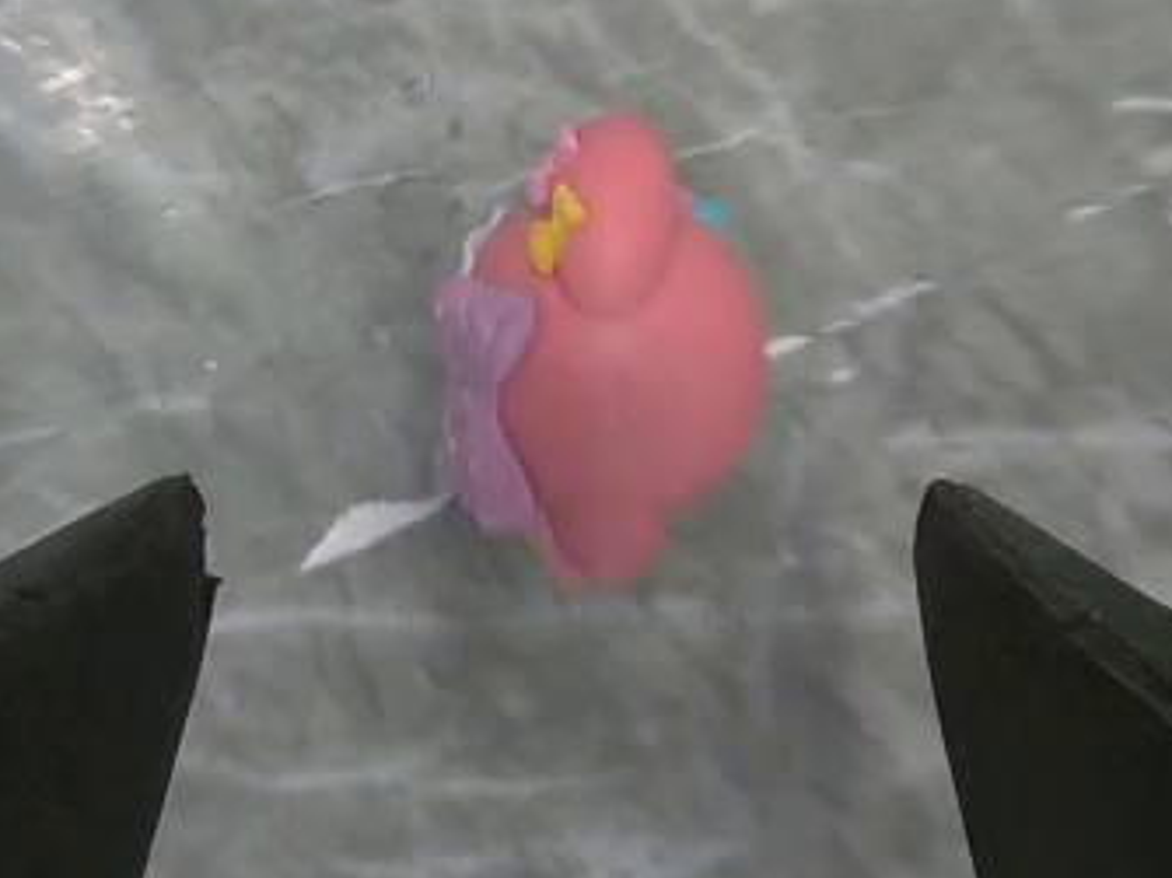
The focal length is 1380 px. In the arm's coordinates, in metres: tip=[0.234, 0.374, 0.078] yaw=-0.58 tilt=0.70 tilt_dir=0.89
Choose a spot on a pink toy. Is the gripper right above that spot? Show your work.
Pink toy: at (599, 334)
Where the gripper would land: (554, 486)
Error right in the picture ≈ 0.005 m
Error up in the picture ≈ 0.019 m
Picture right, in the arm's axes = (cos(yaw), sin(yaw)) = (cos(-0.58), sin(-0.58)) = (0.836, -0.548)
Picture up, in the arm's axes = (-sin(yaw), cos(yaw)) = (0.548, 0.836)
Move = error right × picture right + error up × picture up = 0.005 × (0.836, -0.548) + 0.019 × (0.548, 0.836) = (0.015, 0.013) m
Goal = tip + move = (0.234, 0.374) + (0.015, 0.013) = (0.249, 0.387) m
Distance to move = √(0.015² + 0.013²) = 0.01985 m
Lined up (within 0.02 m)? 0.01985 < 0.02, so yes
